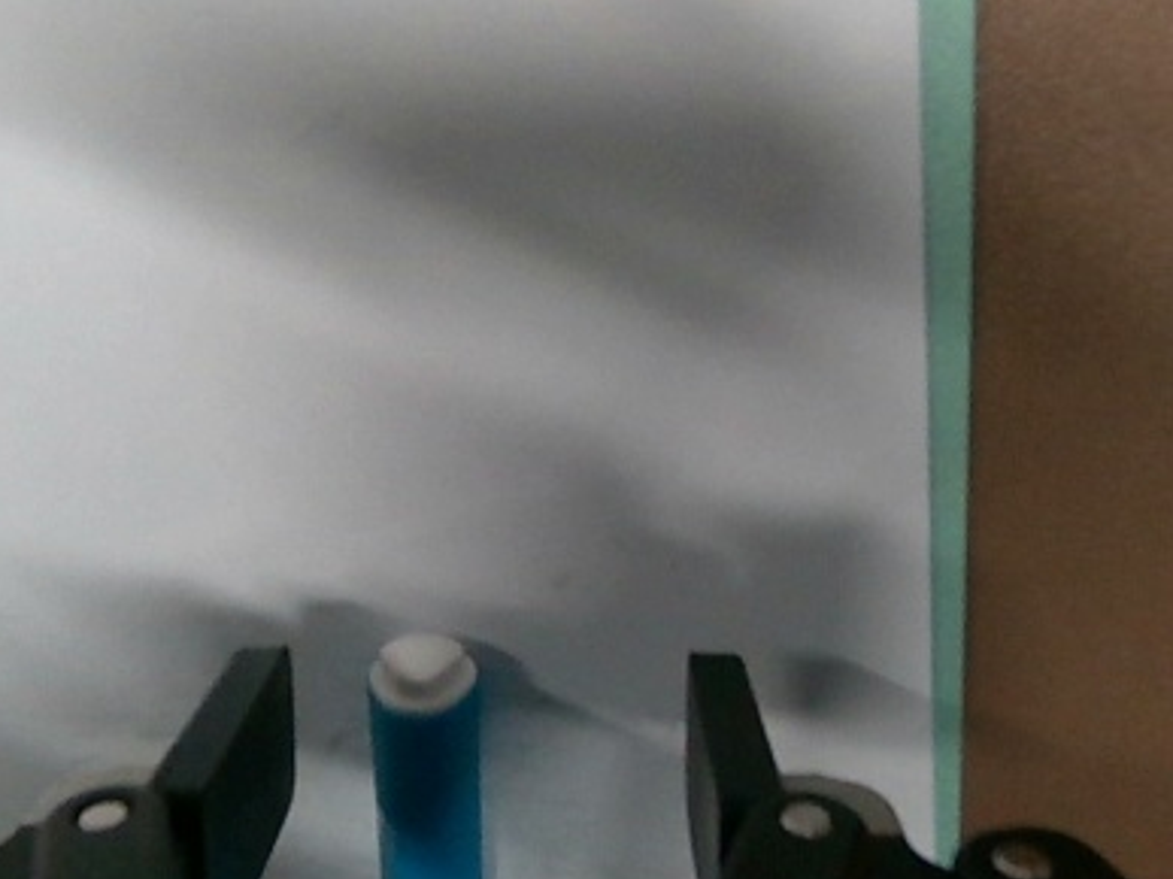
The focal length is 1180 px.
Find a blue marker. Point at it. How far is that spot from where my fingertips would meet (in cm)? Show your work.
Where the fingertips would meet: at (497, 717), depth ≈ 16.4 cm
Blue marker: at (422, 677), depth ≈ 16.4 cm
Ahead = object depth - fingertip depth = 16.4 - 16.4 = 0.0 cm
Right of the fingertips ≈ -1.0 cm
Down from the fingertips ≈ -0.5 cm
Straight-line distance = sqrt(ahead^2 + right^2 + down^2) = sqrt(0.0^2 + (-1.0)^2 + (-0.5)^2) = 1.1 cm
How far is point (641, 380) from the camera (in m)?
0.16
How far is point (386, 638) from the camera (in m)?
0.17
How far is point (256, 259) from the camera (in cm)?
15.8
